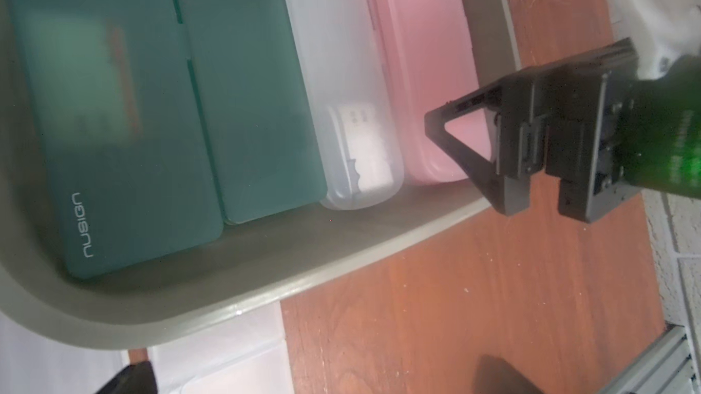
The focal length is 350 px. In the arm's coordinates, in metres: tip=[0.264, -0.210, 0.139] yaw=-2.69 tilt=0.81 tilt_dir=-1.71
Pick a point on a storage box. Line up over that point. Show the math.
Storage box: pixel (205, 313)
Going straight down, the gripper lands at: (244, 323)
Gap right in the image ≈ -0.018 m
Gap up in the image ≈ 0.005 m
Image right, in the arm's axes = (cos(yaw), sin(yaw)) = (cos(-2.69), sin(-2.69)) = (-0.900, -0.436)
Image up, in the arm's axes = (-sin(yaw), cos(yaw)) = (0.436, -0.900)
Move = gap right × image right + gap up × image up = -0.018 × (-0.900, -0.436) + 0.005 × (0.436, -0.900) = (0.018, 0.003) m
New position = tip + move = (0.264, -0.210) + (0.018, 0.003) = (0.282, -0.207) m
Length of the move = √(0.018² + 0.003²) = 0.018 m
Lined up before moving (within 0.02 m)? 0.018 < 0.02, so yes
